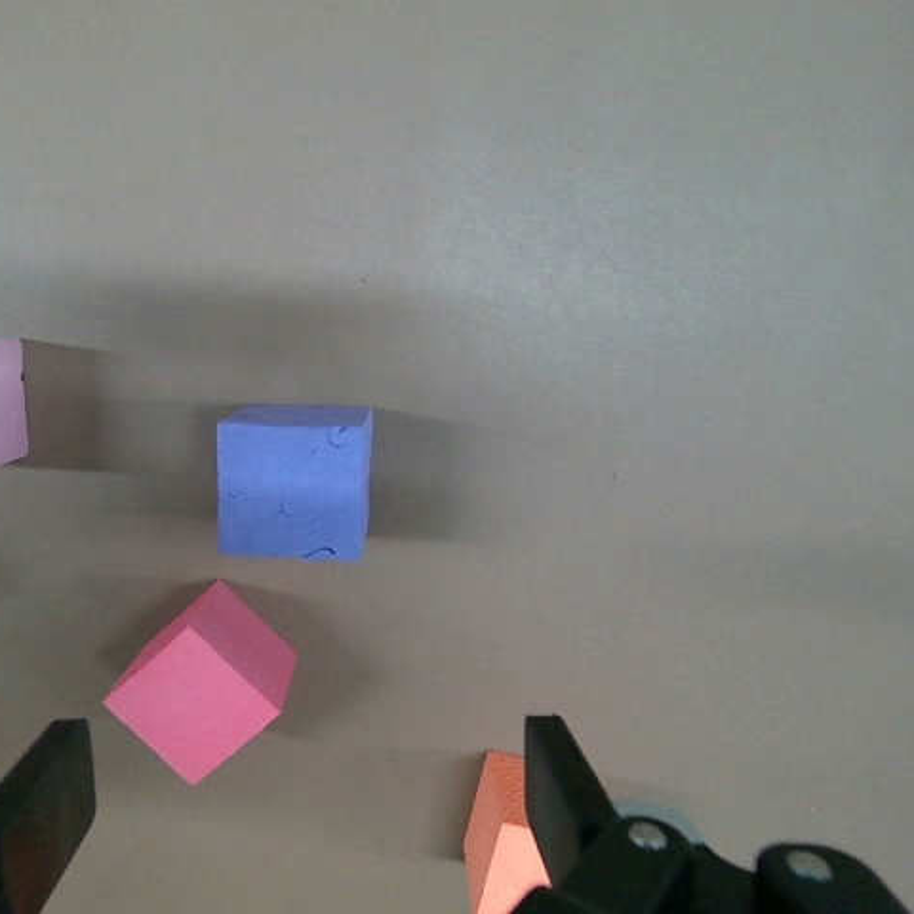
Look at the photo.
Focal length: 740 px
(1) The arm sets a ruler down so it separates the orange block at pixel (499, 846) from the pink block at pixel (208, 684). Which side of the ruler is the pink block at pixel (208, 684) on in the image, left or right?
Solution: left
(2) If this photo were mirrored horizontally, which would appear on the right, the pink block at pixel (208, 684) or the orange block at pixel (499, 846)?
Solution: the pink block
(3) If you swept your eyes down from the top edge of the picture, which of the pink block at pixel (208, 684) or the orange block at pixel (499, 846) would you come to first?
Solution: the pink block
